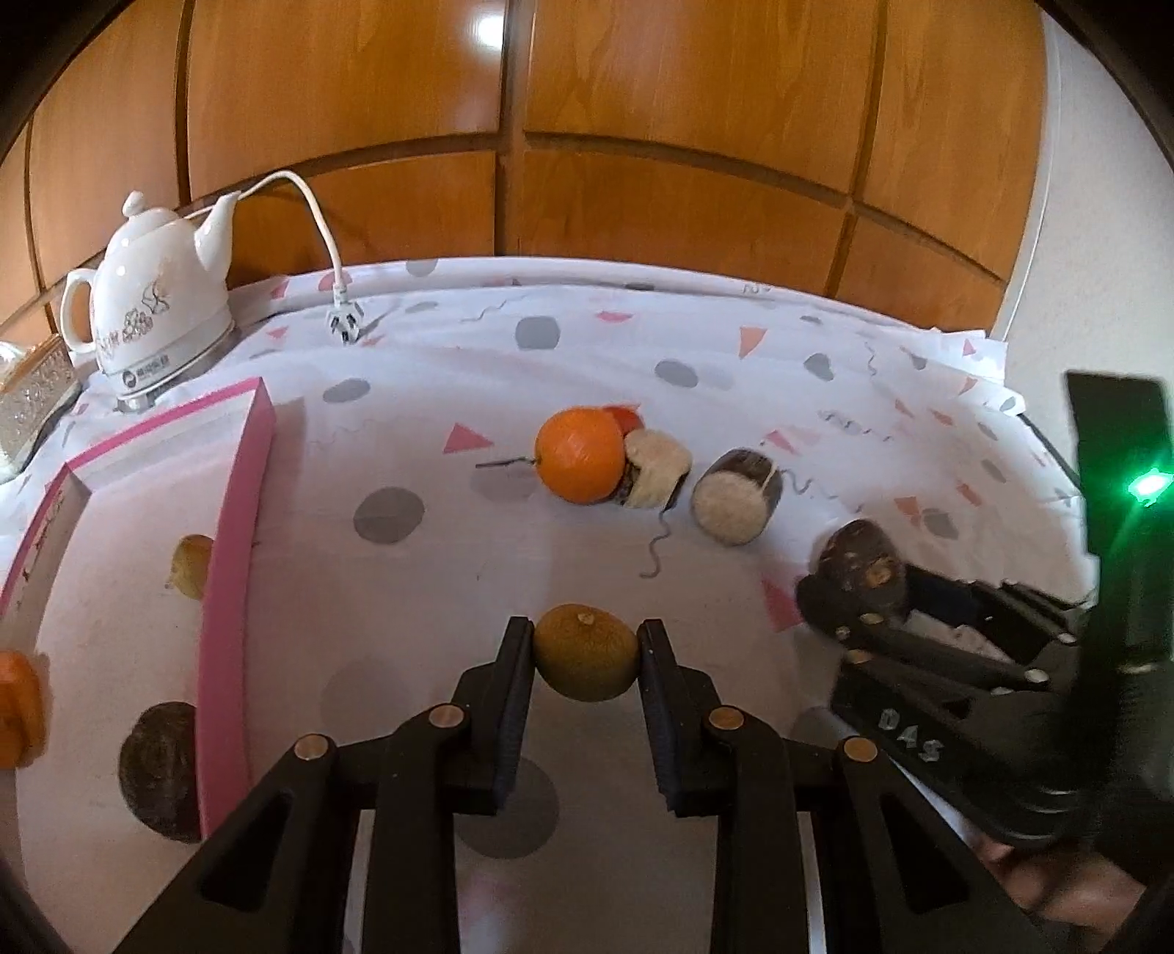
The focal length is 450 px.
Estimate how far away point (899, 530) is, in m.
0.20
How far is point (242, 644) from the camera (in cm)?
12.1
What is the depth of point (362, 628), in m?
0.14
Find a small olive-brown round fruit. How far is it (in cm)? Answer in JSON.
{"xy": [585, 652], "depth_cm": 10.5}
